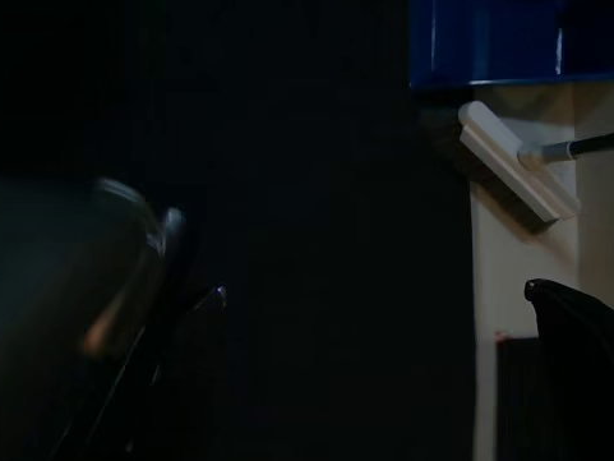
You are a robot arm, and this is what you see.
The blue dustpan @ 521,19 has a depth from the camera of 63.0 centimeters.
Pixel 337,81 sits 59.1 centimeters from the camera.
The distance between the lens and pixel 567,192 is 57.9 centimeters.
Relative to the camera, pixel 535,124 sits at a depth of 64.5 centimeters.
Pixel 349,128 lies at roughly 59.7 centimeters from the camera.
